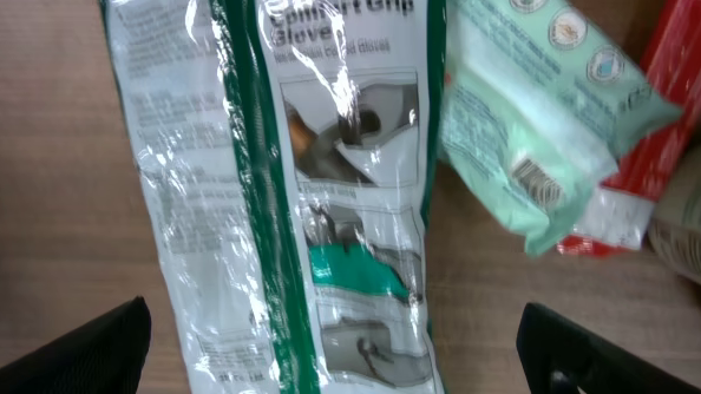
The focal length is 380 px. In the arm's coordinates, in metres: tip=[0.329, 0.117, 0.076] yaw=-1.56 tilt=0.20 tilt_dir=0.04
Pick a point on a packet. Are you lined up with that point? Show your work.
Packet: pixel (279, 63)
Going straight down, the gripper lands at: (334, 237)
Offset right in the picture ≈ -0.020 m
Offset up in the picture ≈ 0.065 m
Picture right, in the arm's axes = (cos(yaw), sin(yaw)) = (cos(-1.56), sin(-1.56)) = (0.011, -1.000)
Picture up, in the arm's axes = (-sin(yaw), cos(yaw)) = (1.000, 0.011)
Move = offset right · picture right + offset up · picture up = -0.020 · (0.011, -1.000) + 0.065 · (1.000, 0.011) = (0.065, 0.021) m
Goal = tip + move = (0.329, 0.117) + (0.065, 0.021) = (0.394, 0.138) m
Length of the move = √(0.065² + 0.021²) = 0.068 m
Lined up (within 0.02 m)? 0.068 ≥ 0.02, so no
